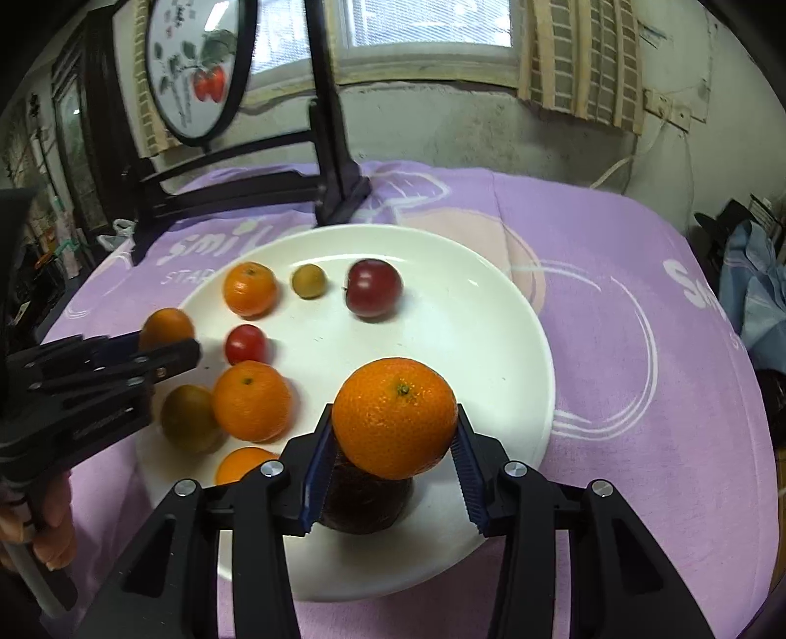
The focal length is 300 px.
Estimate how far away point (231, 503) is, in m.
0.065
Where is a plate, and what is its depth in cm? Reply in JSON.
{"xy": [462, 320], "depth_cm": 19.4}
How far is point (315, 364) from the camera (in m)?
0.188
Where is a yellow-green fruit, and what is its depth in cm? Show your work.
Pixel: (309, 282)
Opposite edges: (291, 286), (326, 277)
Size in pixels = √((326 − 291)² + (286 − 277)²) = 36 px
Actual size ≈ 2.7 cm
Depth = focal length × actual size / size in pixels = 300 × 2.7 / 36 = 22.5 cm
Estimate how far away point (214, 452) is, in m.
0.144
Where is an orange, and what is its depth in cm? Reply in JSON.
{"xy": [394, 411], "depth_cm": 9.4}
